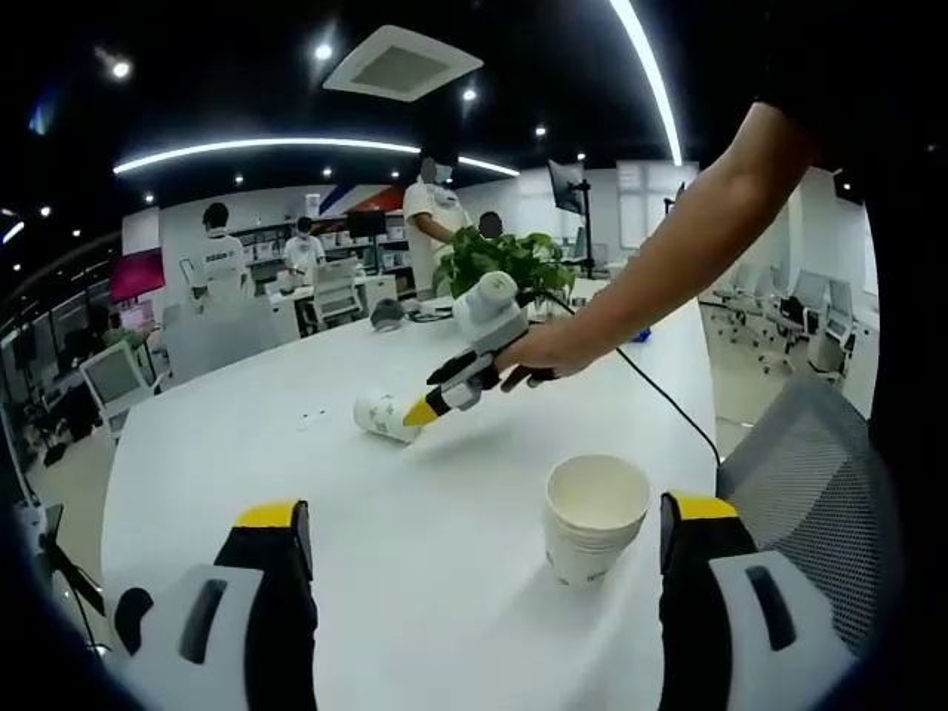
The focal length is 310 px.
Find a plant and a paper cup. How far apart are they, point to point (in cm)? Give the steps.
Plant: at (531, 258), depth ≈ 79.8 cm
Paper cup: at (376, 411), depth ≈ 41.4 cm
Gap across the image ≈ 43.4 cm
Depth gap = 79.8 - 41.4 = 38.4 cm
Total distance = √(gap across the image² + depth gap²) = √(43.4² + 38.4²) = 57.9 cm
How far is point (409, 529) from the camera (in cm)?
28.1
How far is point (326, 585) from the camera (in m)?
0.20
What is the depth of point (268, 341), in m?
0.93
